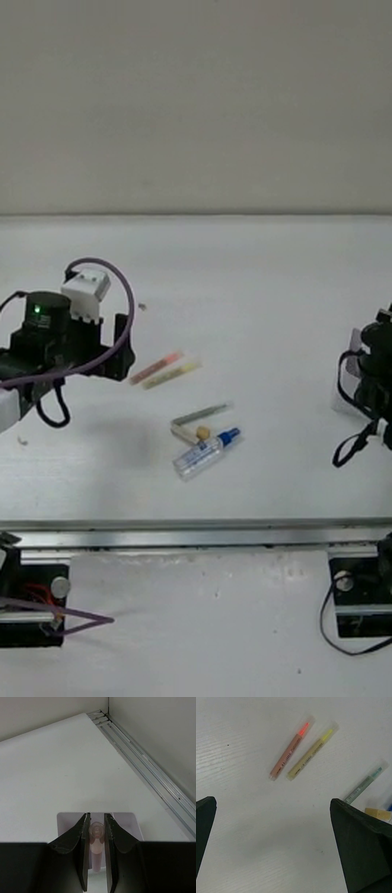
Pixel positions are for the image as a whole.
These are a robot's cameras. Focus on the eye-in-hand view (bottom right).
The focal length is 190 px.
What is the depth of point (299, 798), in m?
0.293
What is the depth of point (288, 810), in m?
0.290
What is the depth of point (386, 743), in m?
0.320
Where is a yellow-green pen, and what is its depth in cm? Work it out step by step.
Location: (311, 752)
Edge pixels: (287, 778), (336, 724)
Span in the image = √((336 - 287)² + (778 - 724)²) = 73 px
Real span ≈ 12.1 cm
Depth = focal length · real span / span in the image = 190 · 12.1 / 73 = 31.5 cm
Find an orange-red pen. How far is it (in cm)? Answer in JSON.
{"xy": [289, 750], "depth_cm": 28.9}
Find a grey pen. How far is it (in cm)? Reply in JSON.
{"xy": [361, 785], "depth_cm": 30.4}
